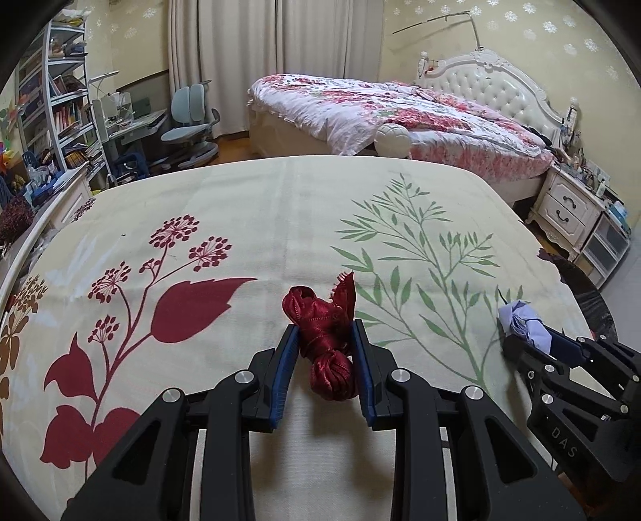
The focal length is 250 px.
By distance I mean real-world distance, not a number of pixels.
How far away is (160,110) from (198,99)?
0.632m

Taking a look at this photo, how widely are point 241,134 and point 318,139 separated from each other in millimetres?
2281

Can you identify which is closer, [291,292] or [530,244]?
[291,292]

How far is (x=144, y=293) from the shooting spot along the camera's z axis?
16.2cm

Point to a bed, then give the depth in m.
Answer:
(401,108), 0.661 m

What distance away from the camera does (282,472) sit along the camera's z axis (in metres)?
0.090

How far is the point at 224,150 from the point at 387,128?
2.175 meters

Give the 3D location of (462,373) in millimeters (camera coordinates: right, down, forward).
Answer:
(88, 66, 127)

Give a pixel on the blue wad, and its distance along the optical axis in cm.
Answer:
(525, 323), 12.4 cm

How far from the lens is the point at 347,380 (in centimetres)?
9.9

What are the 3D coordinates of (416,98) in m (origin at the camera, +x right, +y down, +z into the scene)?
(0.556, -1.011, 1.119)

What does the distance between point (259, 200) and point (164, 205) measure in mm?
132

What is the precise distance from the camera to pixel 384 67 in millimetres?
2369

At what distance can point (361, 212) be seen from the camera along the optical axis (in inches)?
9.49

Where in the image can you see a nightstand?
[565, 209]

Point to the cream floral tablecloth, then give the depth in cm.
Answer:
(261,209), 24.2 cm

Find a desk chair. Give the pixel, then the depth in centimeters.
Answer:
(192, 120), 179.0 centimeters

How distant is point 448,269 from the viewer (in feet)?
0.616

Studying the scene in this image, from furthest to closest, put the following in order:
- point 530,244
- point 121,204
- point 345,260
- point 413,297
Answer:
point 121,204 > point 530,244 > point 345,260 > point 413,297

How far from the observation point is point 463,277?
183 mm

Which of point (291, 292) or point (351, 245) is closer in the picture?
point (291, 292)

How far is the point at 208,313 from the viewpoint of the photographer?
0.155m
